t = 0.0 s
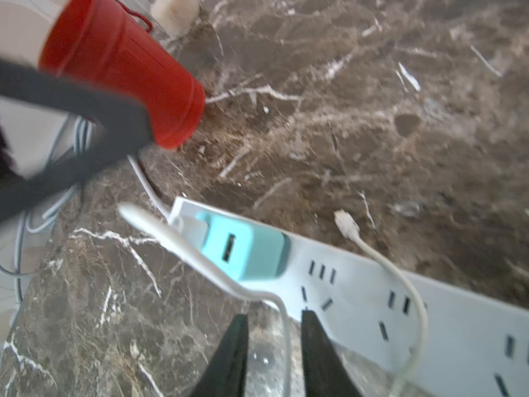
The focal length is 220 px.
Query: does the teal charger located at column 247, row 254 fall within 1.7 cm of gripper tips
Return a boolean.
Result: false
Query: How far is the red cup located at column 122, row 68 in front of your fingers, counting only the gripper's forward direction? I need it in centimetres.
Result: The approach depth from the fingertips to the red cup located at column 122, row 68 is about 15.0 cm.
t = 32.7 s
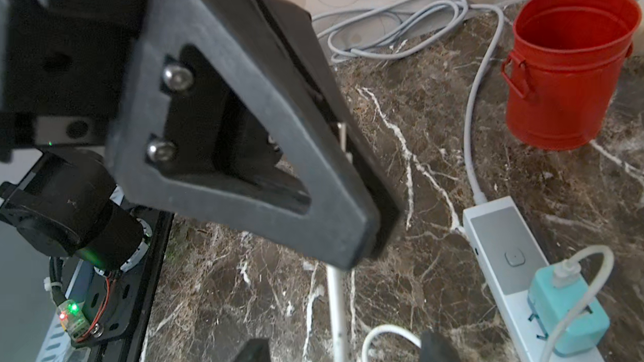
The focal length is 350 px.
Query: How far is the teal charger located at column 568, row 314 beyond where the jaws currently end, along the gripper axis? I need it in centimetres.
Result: The axial distance from the jaws to the teal charger located at column 568, row 314 is 7.4 cm.
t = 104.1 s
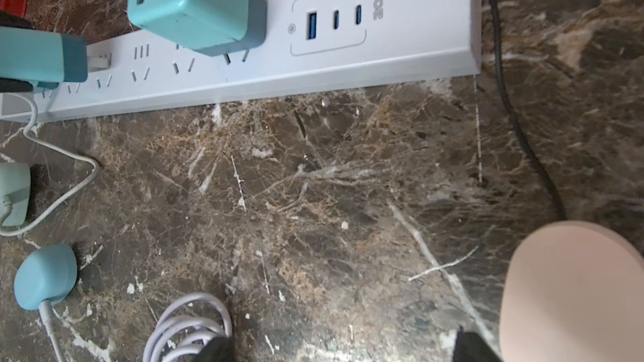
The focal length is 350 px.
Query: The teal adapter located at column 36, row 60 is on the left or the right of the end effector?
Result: The teal adapter located at column 36, row 60 lies to the gripper's left.
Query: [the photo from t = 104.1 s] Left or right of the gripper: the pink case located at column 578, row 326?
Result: Relative to my fingers, the pink case located at column 578, row 326 is on my right.
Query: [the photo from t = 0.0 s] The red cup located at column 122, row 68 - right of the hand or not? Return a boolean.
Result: false
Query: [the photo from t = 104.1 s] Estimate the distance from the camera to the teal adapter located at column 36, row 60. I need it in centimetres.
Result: The teal adapter located at column 36, row 60 appears at a camera distance of 19.8 cm.
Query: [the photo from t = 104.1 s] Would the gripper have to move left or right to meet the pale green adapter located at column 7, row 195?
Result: Relative to the gripper, the pale green adapter located at column 7, row 195 is on the left.
